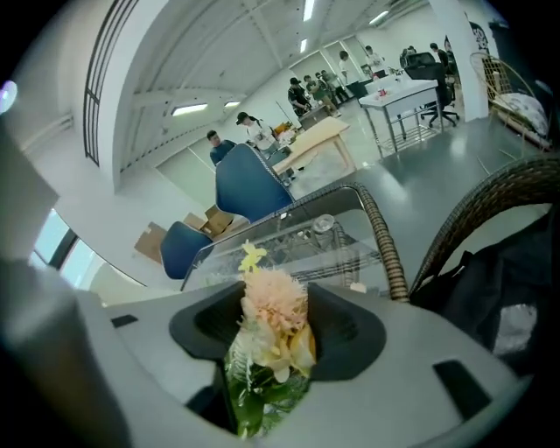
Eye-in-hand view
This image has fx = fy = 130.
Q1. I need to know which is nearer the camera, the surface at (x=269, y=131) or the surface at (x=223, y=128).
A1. the surface at (x=269, y=131)

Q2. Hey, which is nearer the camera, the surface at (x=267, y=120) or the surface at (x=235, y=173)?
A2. the surface at (x=235, y=173)

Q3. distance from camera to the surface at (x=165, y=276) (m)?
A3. 2.13 metres

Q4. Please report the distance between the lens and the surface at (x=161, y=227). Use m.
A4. 2.28 metres

